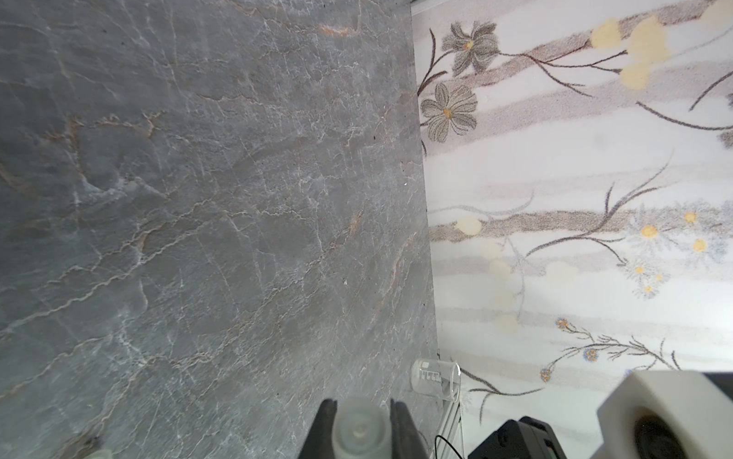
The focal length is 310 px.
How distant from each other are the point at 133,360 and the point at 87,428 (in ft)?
0.08

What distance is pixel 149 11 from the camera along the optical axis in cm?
15.1

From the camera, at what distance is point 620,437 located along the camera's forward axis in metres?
0.10

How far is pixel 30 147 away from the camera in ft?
0.37

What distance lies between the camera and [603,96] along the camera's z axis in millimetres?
479

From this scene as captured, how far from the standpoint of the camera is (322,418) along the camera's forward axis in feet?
0.26

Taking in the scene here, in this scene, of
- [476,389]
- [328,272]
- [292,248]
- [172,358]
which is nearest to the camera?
[172,358]

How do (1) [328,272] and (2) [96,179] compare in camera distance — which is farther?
(1) [328,272]

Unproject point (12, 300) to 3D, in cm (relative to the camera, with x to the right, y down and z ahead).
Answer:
(-12.2, 2.3, 10.5)

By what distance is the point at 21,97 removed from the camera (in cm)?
11.1

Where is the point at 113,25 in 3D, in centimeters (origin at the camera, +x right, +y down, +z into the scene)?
(-11.2, -8.4, 13.7)

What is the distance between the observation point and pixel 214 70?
18.1 cm

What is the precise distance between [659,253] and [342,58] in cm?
53.5

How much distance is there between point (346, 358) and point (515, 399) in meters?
0.48

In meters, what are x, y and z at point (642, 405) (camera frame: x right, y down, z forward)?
(0.085, 0.051, 0.094)

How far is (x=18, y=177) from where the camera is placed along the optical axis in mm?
109

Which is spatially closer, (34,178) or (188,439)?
(34,178)

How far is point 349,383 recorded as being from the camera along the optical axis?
0.950 feet

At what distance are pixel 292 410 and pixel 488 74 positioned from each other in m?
0.57

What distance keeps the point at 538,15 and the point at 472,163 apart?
9.19 inches

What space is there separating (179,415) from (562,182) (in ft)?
1.90

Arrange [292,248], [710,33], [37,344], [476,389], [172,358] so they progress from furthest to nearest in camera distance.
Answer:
1. [476,389]
2. [710,33]
3. [292,248]
4. [172,358]
5. [37,344]

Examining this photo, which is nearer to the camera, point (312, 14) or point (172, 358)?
point (172, 358)
